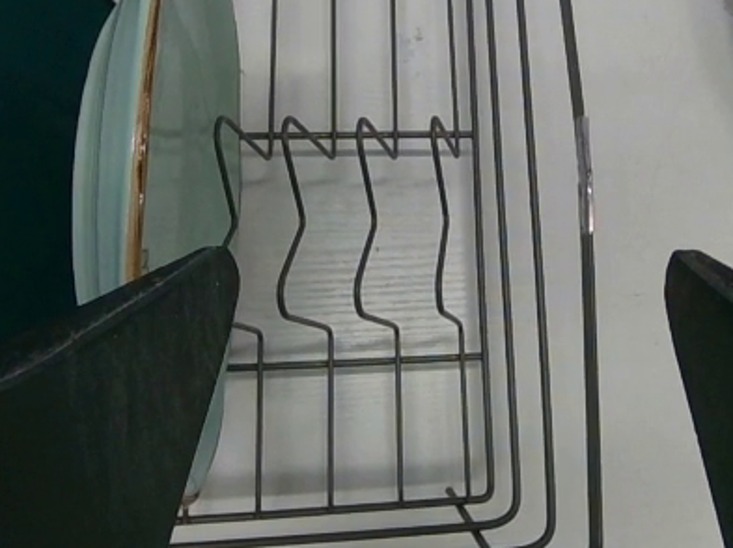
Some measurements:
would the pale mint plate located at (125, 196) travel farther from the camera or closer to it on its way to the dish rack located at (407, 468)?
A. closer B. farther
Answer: B. farther
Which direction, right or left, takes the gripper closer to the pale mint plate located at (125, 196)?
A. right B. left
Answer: B. left
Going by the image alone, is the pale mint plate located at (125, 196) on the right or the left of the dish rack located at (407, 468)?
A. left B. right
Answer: A. left
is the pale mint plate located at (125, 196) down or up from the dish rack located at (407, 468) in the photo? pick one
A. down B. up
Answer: B. up
